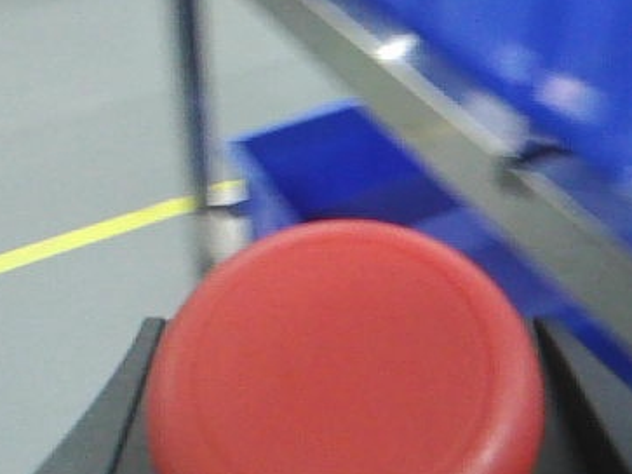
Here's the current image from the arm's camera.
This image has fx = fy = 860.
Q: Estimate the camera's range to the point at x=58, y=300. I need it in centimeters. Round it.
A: Roughly 172 centimeters.
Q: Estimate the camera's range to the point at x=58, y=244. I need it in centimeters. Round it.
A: Roughly 185 centimeters.
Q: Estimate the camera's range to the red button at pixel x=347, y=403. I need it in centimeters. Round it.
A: Roughly 9 centimeters.
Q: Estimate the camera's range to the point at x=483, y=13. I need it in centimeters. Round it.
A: Roughly 59 centimeters.
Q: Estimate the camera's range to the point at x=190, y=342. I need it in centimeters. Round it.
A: Roughly 10 centimeters.
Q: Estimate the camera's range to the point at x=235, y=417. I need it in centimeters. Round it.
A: Roughly 9 centimeters.
